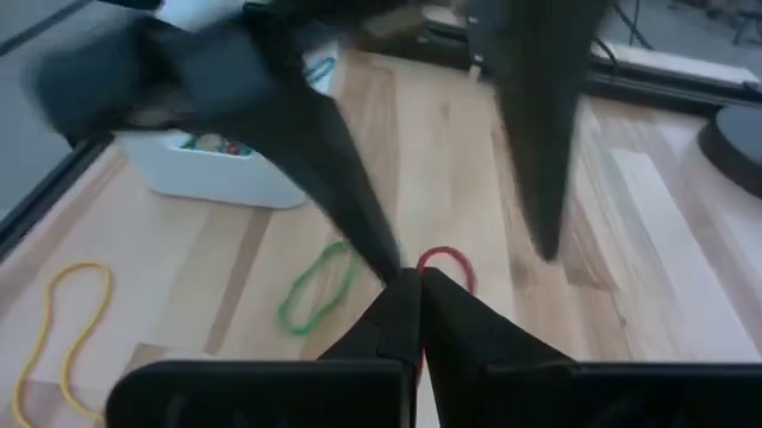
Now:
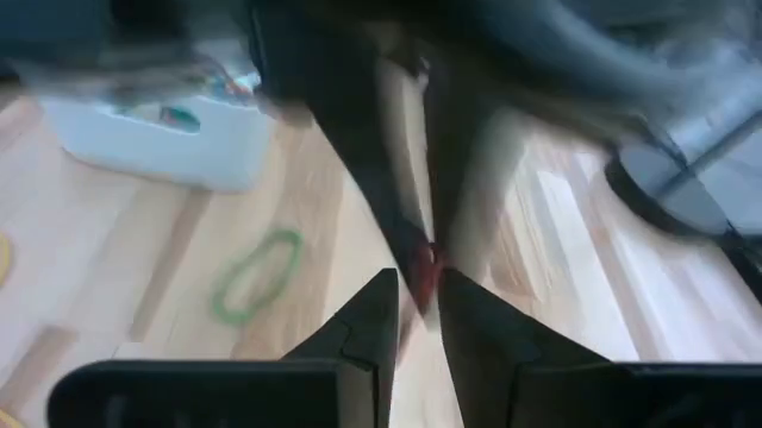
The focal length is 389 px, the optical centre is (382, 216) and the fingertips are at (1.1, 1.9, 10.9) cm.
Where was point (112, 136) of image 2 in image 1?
[180, 169]
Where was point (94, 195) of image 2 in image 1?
[174, 222]
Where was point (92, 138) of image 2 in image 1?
[168, 173]
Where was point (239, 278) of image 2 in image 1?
[301, 289]
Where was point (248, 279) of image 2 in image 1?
[309, 290]
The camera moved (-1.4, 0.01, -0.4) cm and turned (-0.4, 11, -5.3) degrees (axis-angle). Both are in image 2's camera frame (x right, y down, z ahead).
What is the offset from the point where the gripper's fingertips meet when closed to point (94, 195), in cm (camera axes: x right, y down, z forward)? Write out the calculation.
Match in image 1: (174, 222)
Lens distortion: small
Corrected for the turn = (174, 222) rotated by (0.4, -11, 5.3) degrees = (66, 194)
Shift in x = 66 - 94 = -28 px
Pixels from centre = 66 - 382 = -316 px
Depth = (focal length * move right - pixels from centre * move ahead) / shift = (389 * (-1.4) - (-316) * (-0.4)) / (-28) = (-544.6 - 126.4) / (-28) = -671 / (-28) = 24.0 cm
Right of the camera: about -18.0 cm
Down from the camera: about -1.3 cm
Offset = (right, down, depth) - fingertips = (-18.0, -1.3, 24.0) - (1.1, 1.9, 10.9) = (-19.1, -3.2, 13.1) cm
Is that point where the fingertips would close? no
